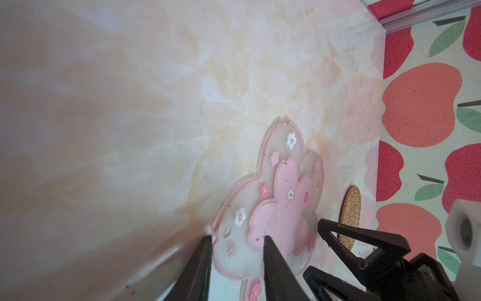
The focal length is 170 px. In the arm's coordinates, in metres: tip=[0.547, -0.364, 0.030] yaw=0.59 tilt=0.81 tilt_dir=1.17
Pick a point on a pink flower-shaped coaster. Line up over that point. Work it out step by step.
Pink flower-shaped coaster: pixel (271, 203)
Where the gripper would land: (222, 234)
Gap right in the image ≈ 0.048 m
Gap up in the image ≈ 0.007 m
Image right, in the arm's axes = (cos(yaw), sin(yaw)) = (cos(0.59), sin(0.59)) = (0.831, 0.556)
Image up, in the arm's axes = (-sin(yaw), cos(yaw)) = (-0.556, 0.831)
Move = gap right × image right + gap up × image up = 0.048 × (0.831, 0.556) + 0.007 × (-0.556, 0.831) = (0.036, 0.033) m
New position = tip + move = (0.547, -0.364) + (0.036, 0.033) = (0.583, -0.331) m
Distance to move = √(0.036² + 0.033²) = 0.049 m
Already lined up (within 0.02 m)? 0.049 ≥ 0.02, so no
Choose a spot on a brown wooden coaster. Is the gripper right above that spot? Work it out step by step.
Brown wooden coaster: pixel (349, 218)
Where the gripper would land: (222, 234)
Gap right in the image ≈ 0.261 m
Gap up in the image ≈ -0.070 m, ignoring height (the point only appears above the landing spot because of the viewpoint)
Image right, in the arm's axes = (cos(yaw), sin(yaw)) = (cos(0.59), sin(0.59)) = (0.831, 0.556)
Image up, in the arm's axes = (-sin(yaw), cos(yaw)) = (-0.556, 0.831)
Move = gap right × image right + gap up × image up = 0.261 × (0.831, 0.556) + (-0.070) × (-0.556, 0.831) = (0.256, 0.087) m
New position = tip + move = (0.547, -0.364) + (0.256, 0.087) = (0.803, -0.277) m
Distance to move = √(0.256² + 0.087²) = 0.270 m
Lined up (within 0.02 m)? 0.270 ≥ 0.02, so no
